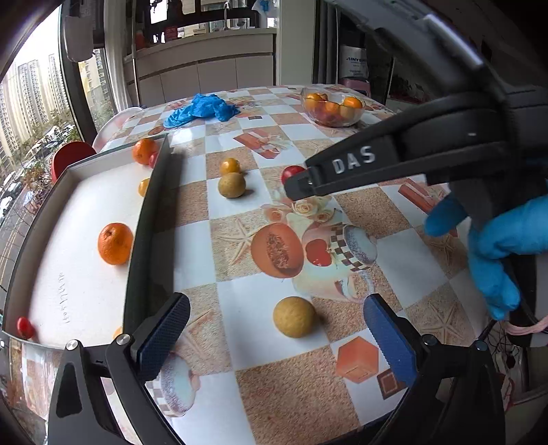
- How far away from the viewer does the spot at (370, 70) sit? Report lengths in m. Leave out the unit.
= 1.536
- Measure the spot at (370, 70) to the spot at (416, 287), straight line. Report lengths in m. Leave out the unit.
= 2.396
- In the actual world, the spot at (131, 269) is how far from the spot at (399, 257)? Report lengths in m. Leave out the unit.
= 0.209
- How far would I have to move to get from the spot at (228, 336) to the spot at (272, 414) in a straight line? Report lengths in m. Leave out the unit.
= 0.058
